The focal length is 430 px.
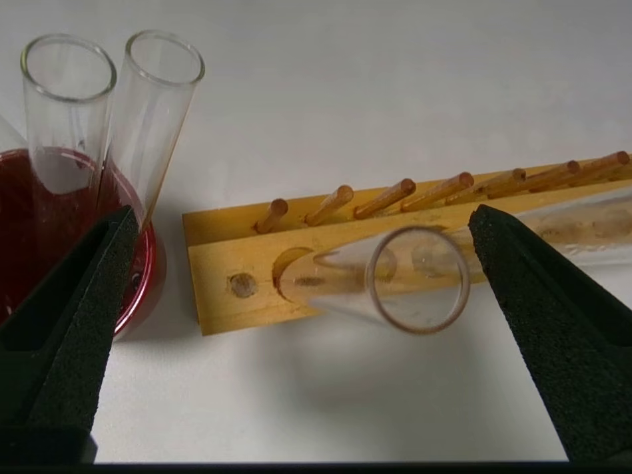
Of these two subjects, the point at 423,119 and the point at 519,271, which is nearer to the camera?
the point at 519,271

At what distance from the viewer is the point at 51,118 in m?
0.09

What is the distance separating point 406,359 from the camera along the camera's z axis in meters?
0.27

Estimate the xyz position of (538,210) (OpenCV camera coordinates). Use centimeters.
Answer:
(9.7, -1.2, 19.8)

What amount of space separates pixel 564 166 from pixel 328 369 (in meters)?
0.17

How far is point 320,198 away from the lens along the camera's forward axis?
0.861 feet

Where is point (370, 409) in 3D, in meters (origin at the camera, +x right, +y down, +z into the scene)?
(0.031, 0.101, 0.257)

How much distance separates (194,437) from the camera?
23.2 centimetres

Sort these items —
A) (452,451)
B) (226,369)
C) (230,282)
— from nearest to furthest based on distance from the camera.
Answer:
(230,282), (226,369), (452,451)

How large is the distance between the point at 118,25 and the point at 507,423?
34.7cm

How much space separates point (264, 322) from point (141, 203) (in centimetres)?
6.4

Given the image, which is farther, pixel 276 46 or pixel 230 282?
pixel 276 46

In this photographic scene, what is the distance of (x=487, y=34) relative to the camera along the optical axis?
32.2cm

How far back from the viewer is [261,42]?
0.28 m

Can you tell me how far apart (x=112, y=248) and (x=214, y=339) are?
0.15 meters

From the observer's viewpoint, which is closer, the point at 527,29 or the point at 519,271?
the point at 519,271

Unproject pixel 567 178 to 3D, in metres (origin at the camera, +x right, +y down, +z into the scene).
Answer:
(0.126, -0.030, 0.230)

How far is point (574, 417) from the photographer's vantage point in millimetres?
85

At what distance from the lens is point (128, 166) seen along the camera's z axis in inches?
4.82

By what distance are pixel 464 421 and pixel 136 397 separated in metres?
0.19

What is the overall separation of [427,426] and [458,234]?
137 millimetres

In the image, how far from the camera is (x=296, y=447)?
24.3 centimetres

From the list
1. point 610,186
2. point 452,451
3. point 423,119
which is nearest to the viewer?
point 610,186
